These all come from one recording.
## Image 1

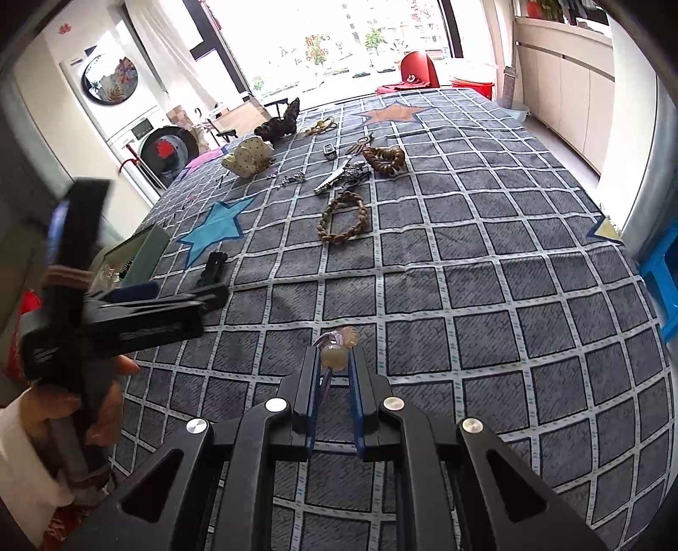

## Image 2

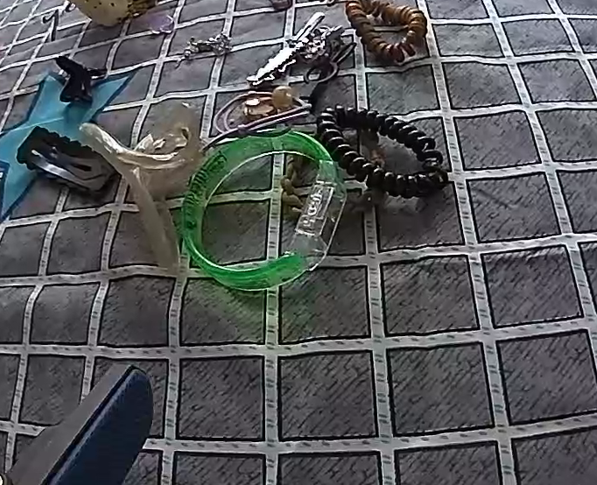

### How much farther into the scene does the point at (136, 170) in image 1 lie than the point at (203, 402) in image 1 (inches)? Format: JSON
{"estimate_in": 38.7}

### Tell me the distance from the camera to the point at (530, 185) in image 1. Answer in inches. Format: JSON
{"estimate_in": 7.3}

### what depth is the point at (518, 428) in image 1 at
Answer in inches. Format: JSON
{"estimate_in": 3.8}

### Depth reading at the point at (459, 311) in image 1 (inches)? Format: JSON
{"estimate_in": 5.8}

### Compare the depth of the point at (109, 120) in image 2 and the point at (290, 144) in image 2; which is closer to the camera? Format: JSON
{"estimate": "point at (290, 144) in image 2"}

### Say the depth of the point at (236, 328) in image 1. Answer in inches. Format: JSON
{"estimate_in": 7.7}

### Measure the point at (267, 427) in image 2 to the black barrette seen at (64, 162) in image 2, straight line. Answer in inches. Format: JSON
{"estimate_in": 7.8}

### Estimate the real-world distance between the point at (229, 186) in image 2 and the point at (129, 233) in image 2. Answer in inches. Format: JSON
{"estimate_in": 2.2}

